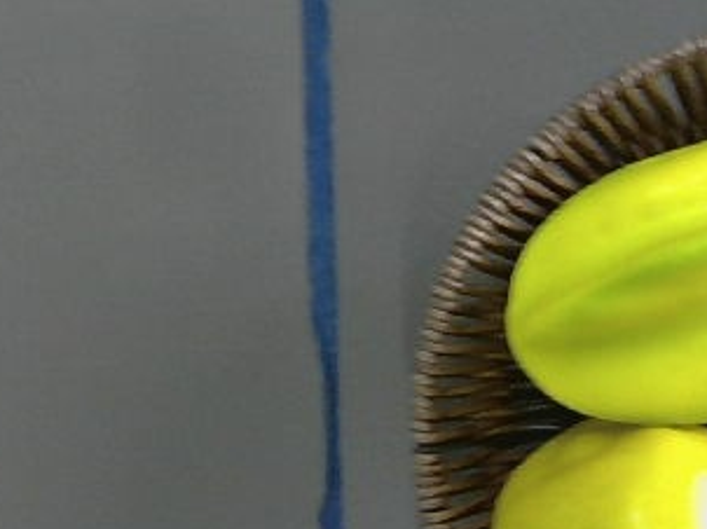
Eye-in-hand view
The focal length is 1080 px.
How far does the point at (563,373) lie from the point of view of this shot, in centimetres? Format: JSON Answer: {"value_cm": 28.9}
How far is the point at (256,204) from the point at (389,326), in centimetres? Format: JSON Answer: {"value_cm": 6.2}
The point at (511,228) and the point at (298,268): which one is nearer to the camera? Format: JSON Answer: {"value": "point at (511,228)"}
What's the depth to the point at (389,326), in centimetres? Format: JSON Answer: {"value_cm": 36.6}
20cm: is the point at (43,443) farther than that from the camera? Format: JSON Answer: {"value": true}
